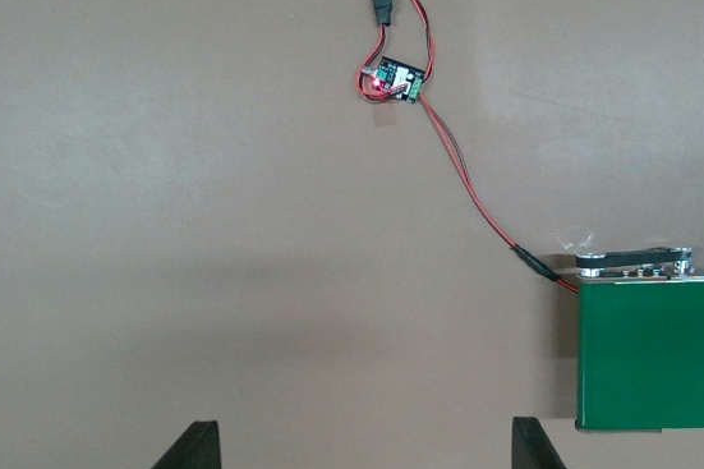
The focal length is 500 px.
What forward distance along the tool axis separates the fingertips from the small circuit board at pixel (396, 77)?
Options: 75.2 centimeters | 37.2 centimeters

37.2 centimeters

